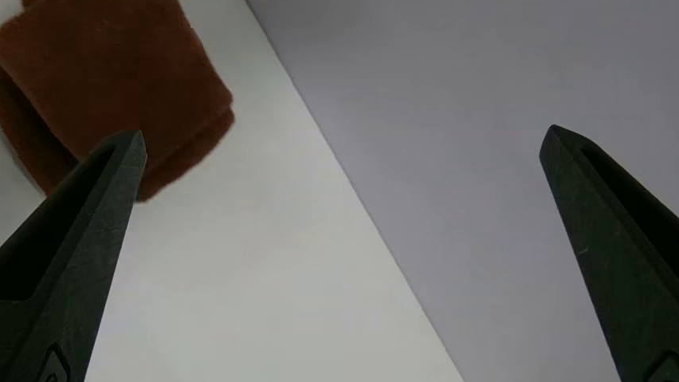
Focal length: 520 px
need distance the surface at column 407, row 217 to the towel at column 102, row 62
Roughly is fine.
Estimated: 20 centimetres.
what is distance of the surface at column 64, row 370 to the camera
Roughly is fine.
Close to 8 centimetres.
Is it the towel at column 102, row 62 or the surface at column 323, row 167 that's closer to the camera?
I'd say the towel at column 102, row 62.
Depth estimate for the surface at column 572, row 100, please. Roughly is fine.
20 centimetres, roughly.
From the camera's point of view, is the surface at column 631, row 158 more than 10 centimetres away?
yes
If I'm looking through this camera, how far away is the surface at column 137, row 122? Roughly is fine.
Roughly 20 centimetres.
